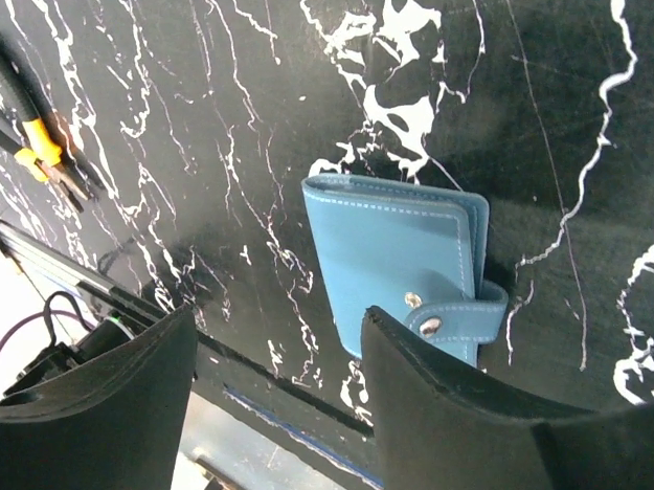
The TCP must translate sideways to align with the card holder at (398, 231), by 5 centimetres right.
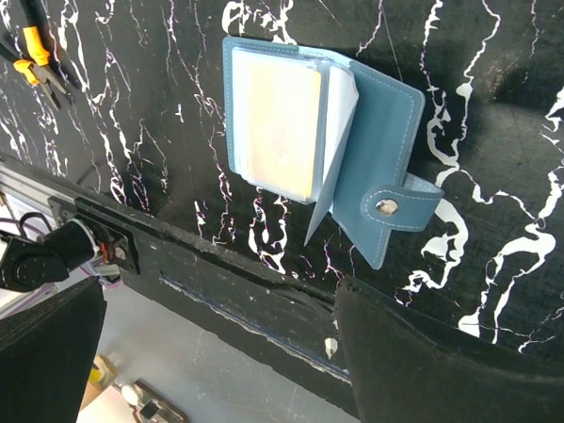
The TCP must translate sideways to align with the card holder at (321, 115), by 6 centimetres right.
